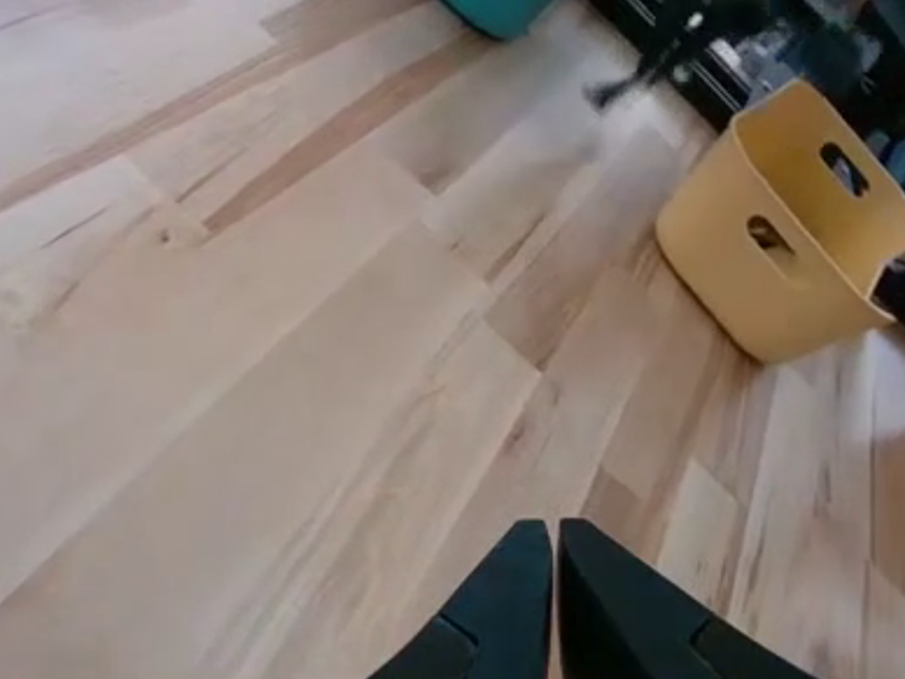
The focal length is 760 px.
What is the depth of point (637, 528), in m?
0.33
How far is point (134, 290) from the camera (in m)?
0.25
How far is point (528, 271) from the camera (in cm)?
37.9
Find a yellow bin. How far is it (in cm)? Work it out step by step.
Pixel: (791, 220)
Edge pixels: (714, 140), (868, 327)
Size in the image = √((868 - 714)² + (327 - 140)²) = 242 px
Physical size ≈ 13.5 cm
Depth = focal length · physical size / size in the image = 760 · 13.5 / 242 = 42.4 cm
